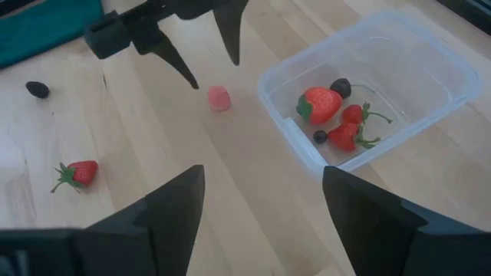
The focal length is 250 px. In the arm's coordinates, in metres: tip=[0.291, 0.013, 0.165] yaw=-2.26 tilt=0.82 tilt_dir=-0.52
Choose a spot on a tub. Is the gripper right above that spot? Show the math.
Tub: pixel (399, 69)
Spot straight below the gripper: (284, 225)
Error right in the image: about 0.144 m
Error up in the image: about 0.164 m
Image right, in the arm's axes = (cos(yaw), sin(yaw)) = (cos(-2.26), sin(-2.26)) = (-0.636, -0.772)
Image up, in the arm's axes = (-sin(yaw), cos(yaw)) = (0.772, -0.636)
Move = error right * image right + error up * image up = 0.144 * (-0.636, -0.772) + 0.164 * (0.772, -0.636) = (0.035, -0.215) m
Goal = tip + move = (0.291, 0.013) + (0.035, -0.215) = (0.326, -0.202) m
Distance to move = sqrt(0.035^2 + (-0.215)^2) = 0.218 m
Lined up (within 0.02 m)? 0.218 >= 0.02, so no
